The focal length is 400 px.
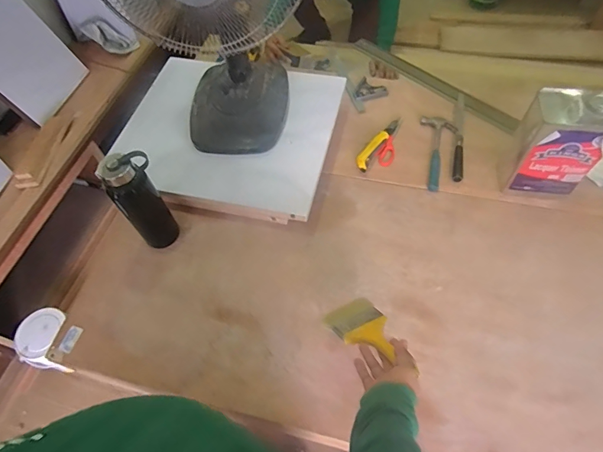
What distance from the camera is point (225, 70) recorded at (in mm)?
1023

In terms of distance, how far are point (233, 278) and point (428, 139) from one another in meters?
0.619

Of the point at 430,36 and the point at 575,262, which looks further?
the point at 430,36

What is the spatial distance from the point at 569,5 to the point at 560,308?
2.079 meters

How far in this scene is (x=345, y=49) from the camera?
157.1 cm

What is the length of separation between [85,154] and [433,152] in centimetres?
118.1

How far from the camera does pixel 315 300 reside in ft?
2.855

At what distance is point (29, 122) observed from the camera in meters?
1.458

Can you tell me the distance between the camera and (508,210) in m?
0.945

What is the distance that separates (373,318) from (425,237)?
0.904 feet

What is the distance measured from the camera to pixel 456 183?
98.6 centimetres

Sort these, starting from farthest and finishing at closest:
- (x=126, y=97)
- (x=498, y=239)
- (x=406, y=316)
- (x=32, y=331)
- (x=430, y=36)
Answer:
(x=430, y=36)
(x=126, y=97)
(x=32, y=331)
(x=498, y=239)
(x=406, y=316)

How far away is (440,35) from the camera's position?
2050 millimetres

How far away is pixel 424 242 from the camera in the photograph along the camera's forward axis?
91.5 cm

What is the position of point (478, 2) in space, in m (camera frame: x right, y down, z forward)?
(0.997, -1.260, 2.249)

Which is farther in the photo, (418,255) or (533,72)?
(533,72)

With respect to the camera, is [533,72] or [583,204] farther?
[533,72]

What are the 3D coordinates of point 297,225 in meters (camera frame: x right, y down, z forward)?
(-0.009, -0.002, 0.937)

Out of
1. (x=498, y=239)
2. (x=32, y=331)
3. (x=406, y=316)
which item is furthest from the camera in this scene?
(x=32, y=331)

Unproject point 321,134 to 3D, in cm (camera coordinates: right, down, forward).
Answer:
(4.9, -22.5, 98.2)

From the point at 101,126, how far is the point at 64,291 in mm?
623

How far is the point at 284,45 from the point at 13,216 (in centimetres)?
113.5

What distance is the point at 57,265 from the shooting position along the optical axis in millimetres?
1490
